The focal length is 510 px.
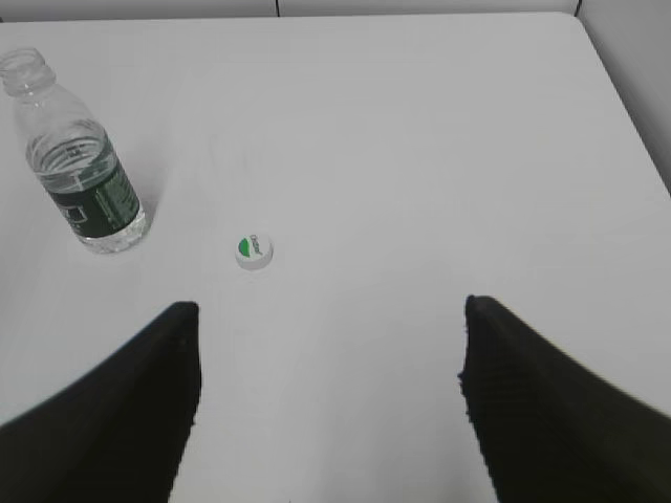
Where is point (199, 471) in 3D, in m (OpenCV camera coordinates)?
(-0.088, 0.151, 0.329)

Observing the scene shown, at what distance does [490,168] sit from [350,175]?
0.14m

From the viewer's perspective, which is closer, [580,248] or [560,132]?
[580,248]

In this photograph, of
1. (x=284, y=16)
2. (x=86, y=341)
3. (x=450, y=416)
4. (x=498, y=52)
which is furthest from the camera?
(x=284, y=16)

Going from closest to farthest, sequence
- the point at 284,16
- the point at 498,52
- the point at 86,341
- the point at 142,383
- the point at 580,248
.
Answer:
the point at 142,383 < the point at 86,341 < the point at 580,248 < the point at 498,52 < the point at 284,16

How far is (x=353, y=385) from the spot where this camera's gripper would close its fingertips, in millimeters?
255

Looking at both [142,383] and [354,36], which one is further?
[354,36]

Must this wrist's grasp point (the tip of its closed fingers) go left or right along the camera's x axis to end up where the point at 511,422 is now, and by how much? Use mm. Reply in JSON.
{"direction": "right", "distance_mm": 32}

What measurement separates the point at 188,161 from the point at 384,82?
0.786 ft

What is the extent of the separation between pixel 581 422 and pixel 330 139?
18.78 inches

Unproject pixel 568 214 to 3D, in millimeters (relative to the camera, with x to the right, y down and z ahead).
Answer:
(204, -16, 457)

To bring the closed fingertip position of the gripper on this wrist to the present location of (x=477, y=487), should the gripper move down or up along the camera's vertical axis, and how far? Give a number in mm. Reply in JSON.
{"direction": "down", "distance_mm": 131}

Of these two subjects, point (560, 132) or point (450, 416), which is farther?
point (560, 132)

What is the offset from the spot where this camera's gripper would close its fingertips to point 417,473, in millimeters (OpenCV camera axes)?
(51, 125, 203)

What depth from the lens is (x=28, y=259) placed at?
0.44 m

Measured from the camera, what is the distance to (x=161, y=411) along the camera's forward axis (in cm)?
9.6

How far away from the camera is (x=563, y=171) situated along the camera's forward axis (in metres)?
0.49

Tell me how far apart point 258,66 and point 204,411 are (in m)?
0.42

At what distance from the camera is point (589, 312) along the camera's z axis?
39.4 centimetres

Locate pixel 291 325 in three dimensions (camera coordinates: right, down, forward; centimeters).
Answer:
(-3.5, 7.1, 39.4)

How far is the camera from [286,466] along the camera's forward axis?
1.078 feet

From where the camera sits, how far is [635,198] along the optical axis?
46.7cm

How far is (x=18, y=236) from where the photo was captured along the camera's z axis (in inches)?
18.03

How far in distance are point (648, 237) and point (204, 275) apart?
37.3 cm

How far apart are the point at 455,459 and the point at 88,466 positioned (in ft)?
1.00

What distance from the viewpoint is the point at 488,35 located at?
649 mm

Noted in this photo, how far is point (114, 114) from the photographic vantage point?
0.57 meters
